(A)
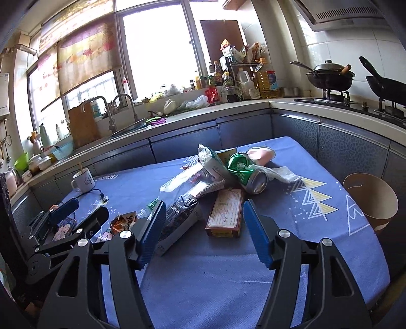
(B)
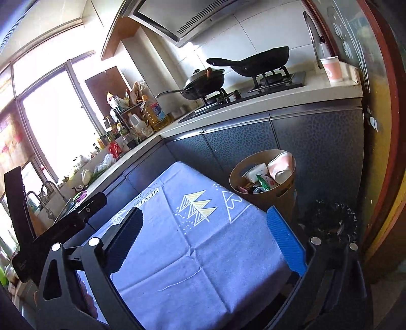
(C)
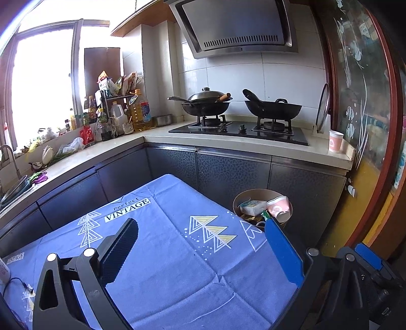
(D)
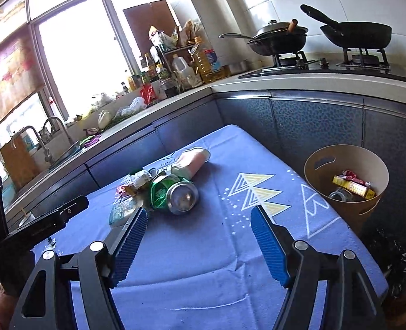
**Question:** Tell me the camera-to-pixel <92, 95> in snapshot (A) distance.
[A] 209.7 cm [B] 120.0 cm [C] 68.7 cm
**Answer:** [B]

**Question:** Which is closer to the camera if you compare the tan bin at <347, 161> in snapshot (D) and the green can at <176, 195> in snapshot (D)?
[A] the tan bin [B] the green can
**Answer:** [B]

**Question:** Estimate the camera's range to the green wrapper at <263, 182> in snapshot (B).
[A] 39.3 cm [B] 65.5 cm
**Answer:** [A]

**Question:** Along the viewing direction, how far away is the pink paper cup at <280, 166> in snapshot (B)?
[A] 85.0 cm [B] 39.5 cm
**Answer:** [B]

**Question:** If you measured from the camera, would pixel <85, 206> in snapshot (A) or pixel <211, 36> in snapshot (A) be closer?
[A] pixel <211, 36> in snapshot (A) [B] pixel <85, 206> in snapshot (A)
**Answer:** [B]

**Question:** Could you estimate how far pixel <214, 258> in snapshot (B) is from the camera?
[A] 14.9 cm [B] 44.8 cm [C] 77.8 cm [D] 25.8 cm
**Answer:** [D]

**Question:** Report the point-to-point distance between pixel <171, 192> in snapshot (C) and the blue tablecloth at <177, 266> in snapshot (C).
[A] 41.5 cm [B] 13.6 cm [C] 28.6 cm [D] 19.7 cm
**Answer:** [C]

